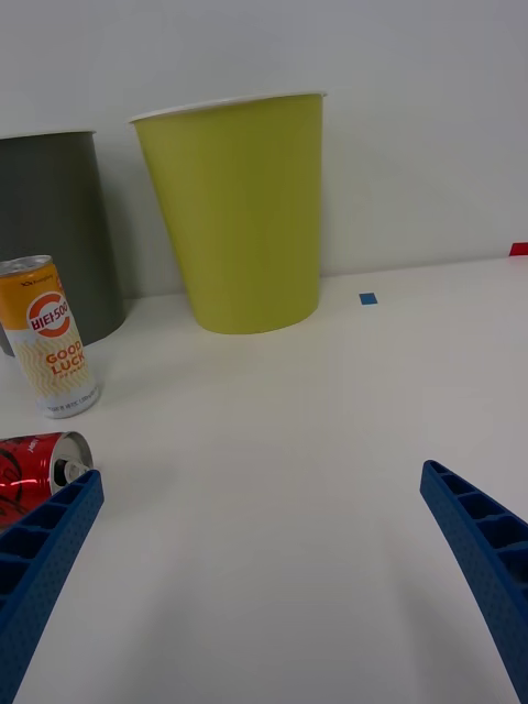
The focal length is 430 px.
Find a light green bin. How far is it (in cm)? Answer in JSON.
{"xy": [242, 208], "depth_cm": 41.8}
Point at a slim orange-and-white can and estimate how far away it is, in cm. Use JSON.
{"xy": [48, 336], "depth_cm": 34.6}
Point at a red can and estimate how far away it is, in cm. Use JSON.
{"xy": [33, 470], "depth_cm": 24.9}
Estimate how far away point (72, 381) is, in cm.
36.9
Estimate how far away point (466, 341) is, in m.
0.412
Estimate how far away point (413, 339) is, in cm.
42.8
